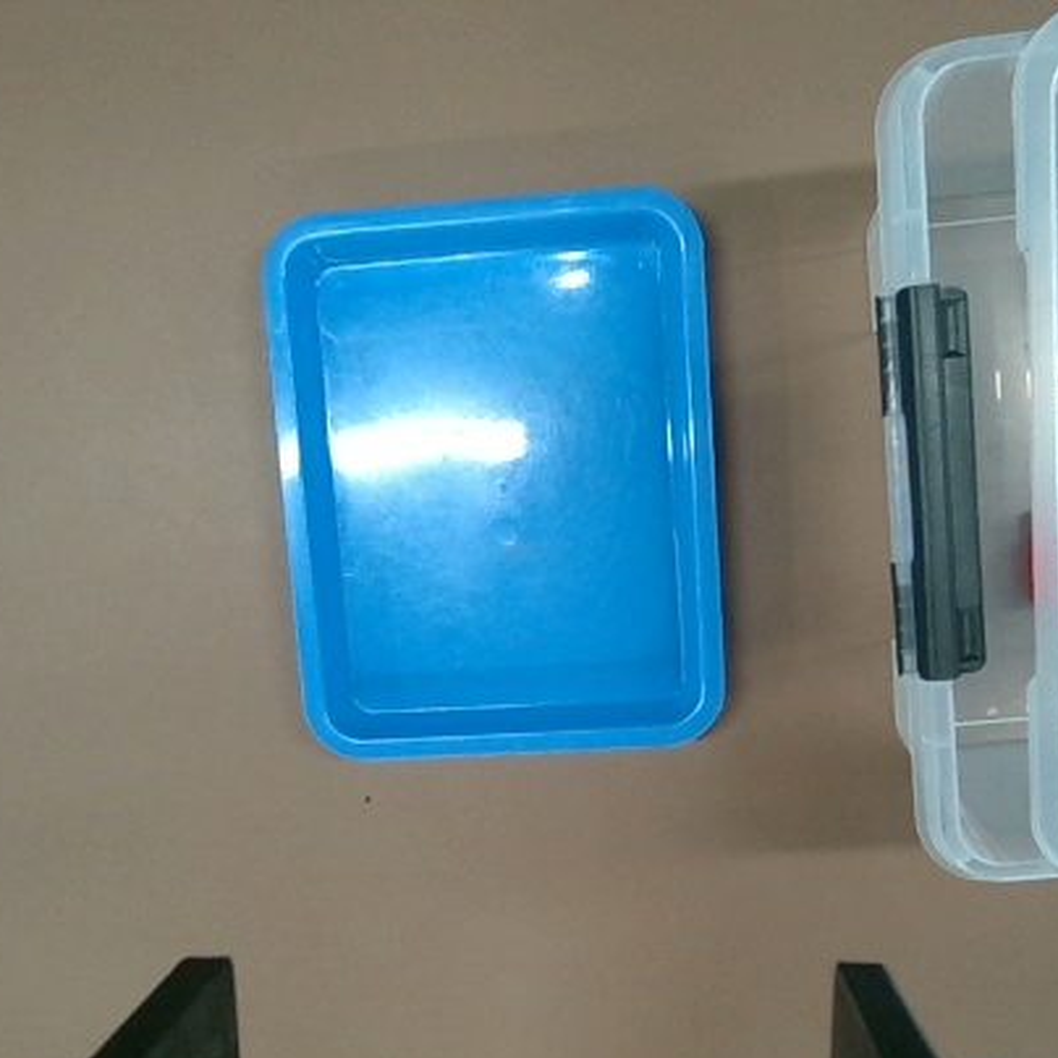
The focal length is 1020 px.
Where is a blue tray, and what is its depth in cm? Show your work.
Position in the image: (493, 365)
Endpoints: (480, 201), (512, 750)
Span in the image = √((512 - 480)² + (750 - 201)²) = 550 px
Real span ≈ 33.2 cm
Distance from the camera = focal length × real span / span in the image = 1020 × 33.2 / 550 = 61.6 cm
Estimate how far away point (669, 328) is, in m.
0.618
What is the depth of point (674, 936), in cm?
67.8
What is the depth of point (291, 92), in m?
0.618
